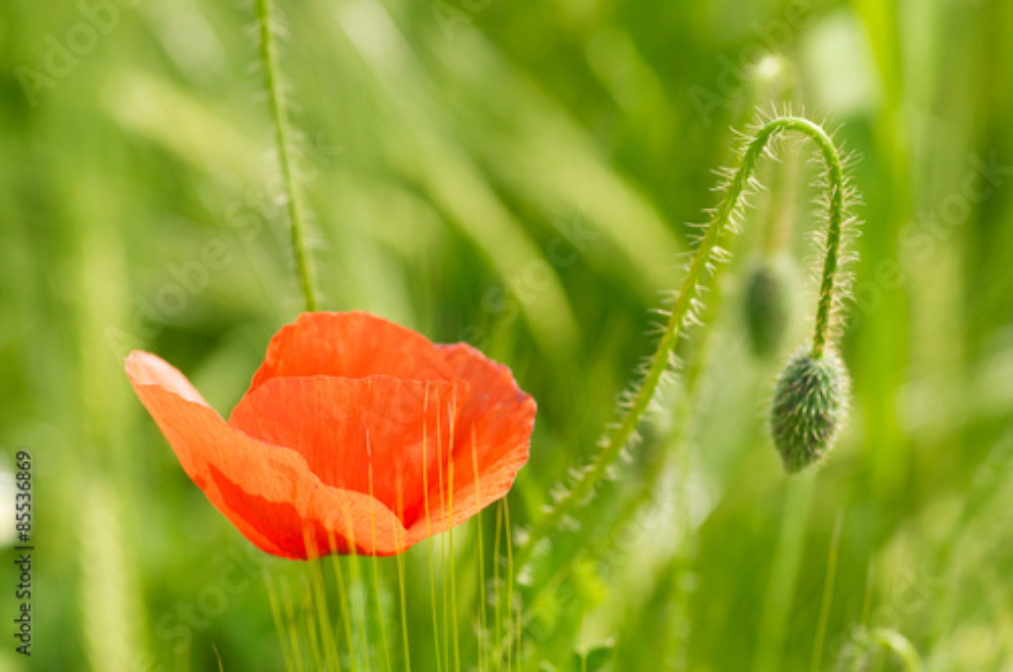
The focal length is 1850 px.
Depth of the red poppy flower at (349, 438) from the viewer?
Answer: 0.289 m
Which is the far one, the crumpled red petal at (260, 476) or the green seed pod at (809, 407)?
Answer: the green seed pod
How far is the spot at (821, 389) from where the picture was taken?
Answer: 0.326 m
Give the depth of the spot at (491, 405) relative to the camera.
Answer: 0.302 m
